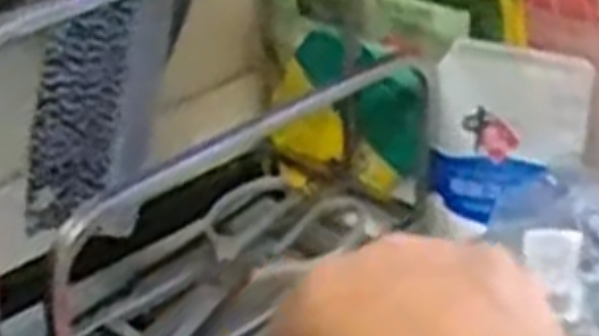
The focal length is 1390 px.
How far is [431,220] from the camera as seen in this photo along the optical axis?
979 mm

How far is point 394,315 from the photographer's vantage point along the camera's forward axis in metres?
0.442

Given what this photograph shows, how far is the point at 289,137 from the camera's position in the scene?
3.476ft

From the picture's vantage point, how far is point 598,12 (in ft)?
2.906

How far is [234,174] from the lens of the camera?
1.081 metres

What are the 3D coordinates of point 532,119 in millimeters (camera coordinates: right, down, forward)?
(154, -32, 919)

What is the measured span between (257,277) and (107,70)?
0.549 ft

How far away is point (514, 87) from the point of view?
91.4cm

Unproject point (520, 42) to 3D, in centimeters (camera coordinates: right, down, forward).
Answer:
(14.7, -8.3, 92.1)

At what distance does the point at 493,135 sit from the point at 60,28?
30.7 centimetres

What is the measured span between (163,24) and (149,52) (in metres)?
0.027

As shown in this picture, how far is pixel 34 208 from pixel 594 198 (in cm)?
34.3

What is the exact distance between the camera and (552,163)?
0.926 metres

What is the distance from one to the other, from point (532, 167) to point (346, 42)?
157 millimetres

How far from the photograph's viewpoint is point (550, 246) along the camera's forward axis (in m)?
0.823

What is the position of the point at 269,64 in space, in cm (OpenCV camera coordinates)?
(-2.2, -7.9, 107.0)

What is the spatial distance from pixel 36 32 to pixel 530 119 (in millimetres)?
335

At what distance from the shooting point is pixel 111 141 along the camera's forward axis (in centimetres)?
86.3
